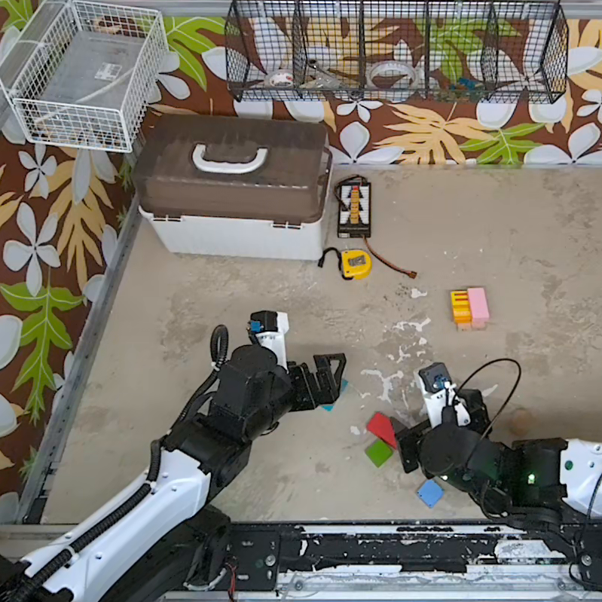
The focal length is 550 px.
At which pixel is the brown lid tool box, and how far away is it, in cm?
(234, 206), 97.3 cm
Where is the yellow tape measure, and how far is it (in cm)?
(357, 264), 104.4 cm
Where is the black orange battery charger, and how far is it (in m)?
(353, 205), 1.142 m
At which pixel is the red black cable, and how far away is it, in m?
(410, 273), 1.051 m
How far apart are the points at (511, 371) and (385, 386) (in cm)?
21.5
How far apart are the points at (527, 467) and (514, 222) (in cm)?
59.9
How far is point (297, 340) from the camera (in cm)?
97.4
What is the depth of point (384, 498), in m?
0.811
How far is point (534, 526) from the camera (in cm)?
59.1
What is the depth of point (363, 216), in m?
1.124
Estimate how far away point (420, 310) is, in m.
1.007
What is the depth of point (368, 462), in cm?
84.4
